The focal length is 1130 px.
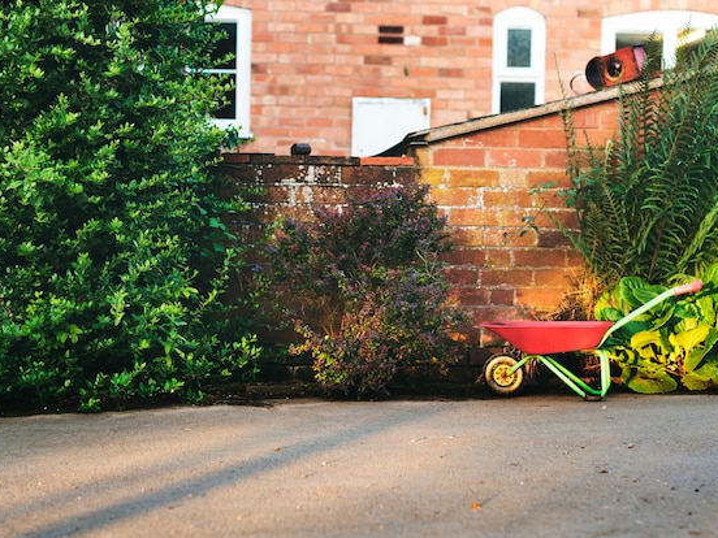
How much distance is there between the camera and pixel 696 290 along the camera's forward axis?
702 cm

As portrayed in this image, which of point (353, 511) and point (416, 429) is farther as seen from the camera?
point (416, 429)

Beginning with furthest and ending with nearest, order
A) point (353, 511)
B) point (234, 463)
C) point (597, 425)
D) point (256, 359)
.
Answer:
point (256, 359) → point (597, 425) → point (234, 463) → point (353, 511)

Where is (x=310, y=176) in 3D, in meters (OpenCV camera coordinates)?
(-0.34, -0.66, 8.00)

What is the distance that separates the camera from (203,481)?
15.8ft

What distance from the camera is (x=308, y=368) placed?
793 centimetres

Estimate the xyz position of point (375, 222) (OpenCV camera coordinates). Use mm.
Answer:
(107, -303, 7425)

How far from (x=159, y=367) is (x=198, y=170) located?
137 centimetres

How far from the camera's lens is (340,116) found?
45.5 feet

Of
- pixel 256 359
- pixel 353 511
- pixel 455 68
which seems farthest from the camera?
pixel 455 68

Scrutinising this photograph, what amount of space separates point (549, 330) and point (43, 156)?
10.6 ft

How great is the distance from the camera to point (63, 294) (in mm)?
6802

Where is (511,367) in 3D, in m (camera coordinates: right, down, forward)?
(1.00, 0.64, 7.41)

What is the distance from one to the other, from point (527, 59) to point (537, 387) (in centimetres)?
718

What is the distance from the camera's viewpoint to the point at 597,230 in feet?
25.8

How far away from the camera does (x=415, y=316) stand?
284 inches

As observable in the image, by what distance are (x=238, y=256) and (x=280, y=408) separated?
1404mm

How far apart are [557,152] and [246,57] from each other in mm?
6578

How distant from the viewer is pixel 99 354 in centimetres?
694

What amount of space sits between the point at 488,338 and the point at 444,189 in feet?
3.68

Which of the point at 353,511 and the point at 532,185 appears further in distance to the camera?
the point at 532,185

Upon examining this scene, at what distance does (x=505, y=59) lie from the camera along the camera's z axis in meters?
14.0
